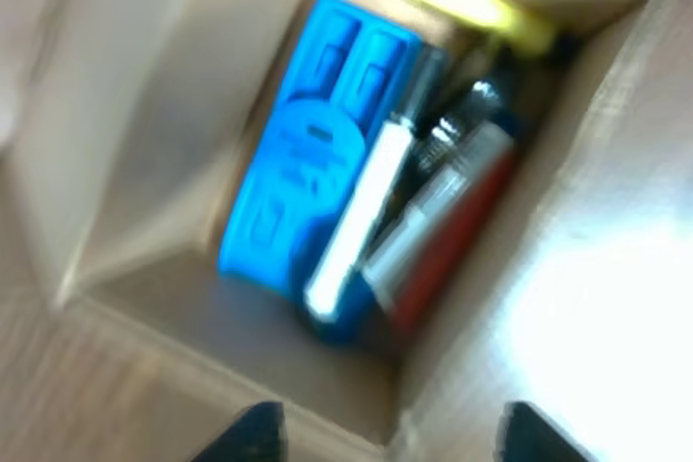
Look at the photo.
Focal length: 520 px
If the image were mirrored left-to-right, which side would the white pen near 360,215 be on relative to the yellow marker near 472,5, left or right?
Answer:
right
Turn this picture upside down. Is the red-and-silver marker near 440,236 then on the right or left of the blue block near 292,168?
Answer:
left
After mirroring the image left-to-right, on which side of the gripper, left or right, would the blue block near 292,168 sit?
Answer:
right
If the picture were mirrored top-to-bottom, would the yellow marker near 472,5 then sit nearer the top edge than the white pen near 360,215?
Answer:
no
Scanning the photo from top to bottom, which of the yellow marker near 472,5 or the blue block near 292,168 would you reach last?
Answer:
the blue block
